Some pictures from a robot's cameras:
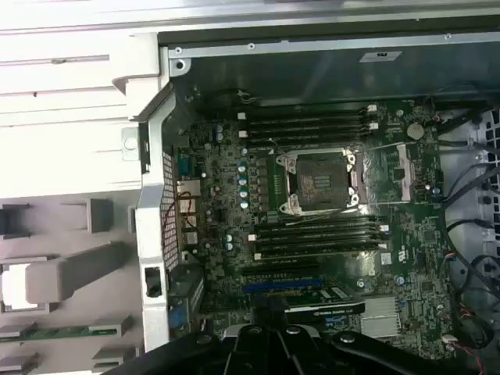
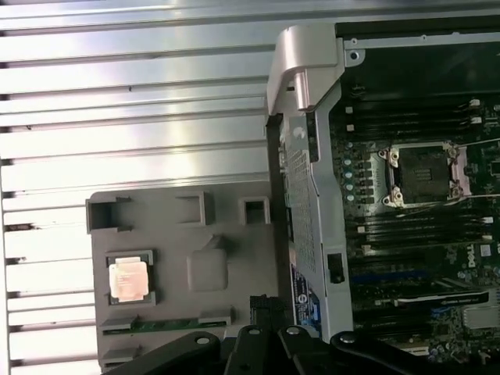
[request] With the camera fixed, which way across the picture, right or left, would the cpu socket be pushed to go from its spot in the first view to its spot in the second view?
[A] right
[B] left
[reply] [A] right
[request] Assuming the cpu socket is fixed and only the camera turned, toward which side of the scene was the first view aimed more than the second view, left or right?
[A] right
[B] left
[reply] [A] right
